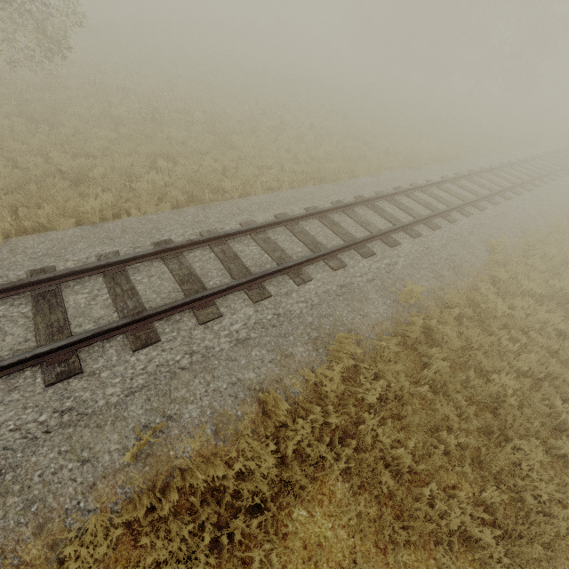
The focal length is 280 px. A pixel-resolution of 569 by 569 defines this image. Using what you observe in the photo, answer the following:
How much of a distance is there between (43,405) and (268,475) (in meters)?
3.05

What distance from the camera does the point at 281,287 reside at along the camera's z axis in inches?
233

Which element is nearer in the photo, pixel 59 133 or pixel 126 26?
pixel 59 133

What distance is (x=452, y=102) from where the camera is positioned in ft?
98.8

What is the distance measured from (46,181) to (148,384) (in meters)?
7.34

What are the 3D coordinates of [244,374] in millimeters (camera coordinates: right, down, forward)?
(-636, 1451, 4574)

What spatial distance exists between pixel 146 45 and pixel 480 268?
32.6 m

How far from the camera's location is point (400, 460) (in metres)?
4.30

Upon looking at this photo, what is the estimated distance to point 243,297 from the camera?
5.54 meters

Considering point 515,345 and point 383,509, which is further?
point 515,345

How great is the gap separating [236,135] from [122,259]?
946 centimetres

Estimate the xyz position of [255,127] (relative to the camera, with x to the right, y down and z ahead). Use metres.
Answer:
(-1.36, -7.41, 13.43)

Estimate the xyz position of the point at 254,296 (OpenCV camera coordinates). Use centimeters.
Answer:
(-58, 23, 553)

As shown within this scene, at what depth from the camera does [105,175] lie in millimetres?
8898

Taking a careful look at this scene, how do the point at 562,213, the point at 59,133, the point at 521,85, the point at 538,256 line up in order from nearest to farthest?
the point at 538,256 → the point at 59,133 → the point at 562,213 → the point at 521,85

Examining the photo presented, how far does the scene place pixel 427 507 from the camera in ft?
12.6

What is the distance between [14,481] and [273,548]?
3127 millimetres

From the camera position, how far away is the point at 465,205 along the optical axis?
10.4 metres

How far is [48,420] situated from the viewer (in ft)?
11.9

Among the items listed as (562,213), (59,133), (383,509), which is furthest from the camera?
(562,213)

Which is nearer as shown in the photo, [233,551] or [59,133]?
[233,551]
